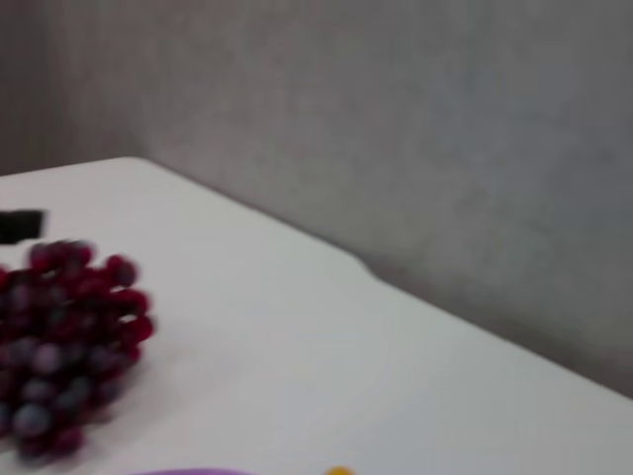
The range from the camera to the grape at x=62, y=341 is 36.6 cm.
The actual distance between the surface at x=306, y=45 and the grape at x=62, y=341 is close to 41.4 cm.
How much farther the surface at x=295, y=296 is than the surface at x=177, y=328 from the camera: 7.3 cm.
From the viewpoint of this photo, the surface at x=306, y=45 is 64.6 cm away.
